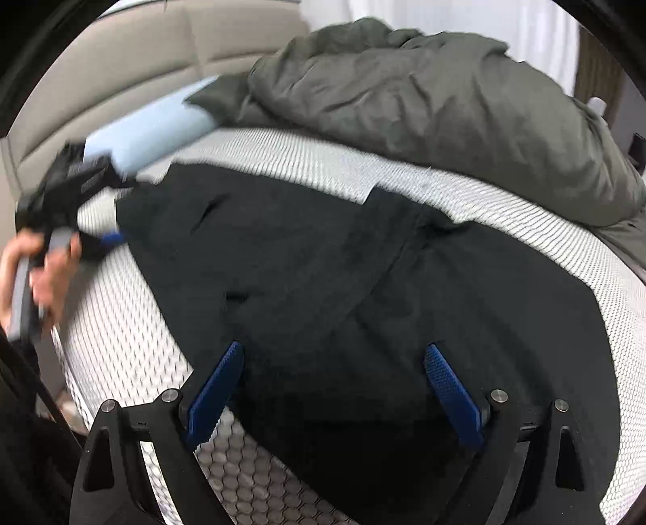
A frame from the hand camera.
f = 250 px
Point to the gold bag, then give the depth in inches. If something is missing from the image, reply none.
none
Do you have the grey duvet in sight?
yes
At what distance from the camera does the surface at (493, 143) appear?
It's 13.3 in away.
How much distance separates the camera from the pale blue pillow? If something is missing from the image, reply none.
Roughly 16.9 in from the viewpoint.
How distant is the surface at (228, 143) from the surface at (212, 80)?
Straight line: 13.4 in.
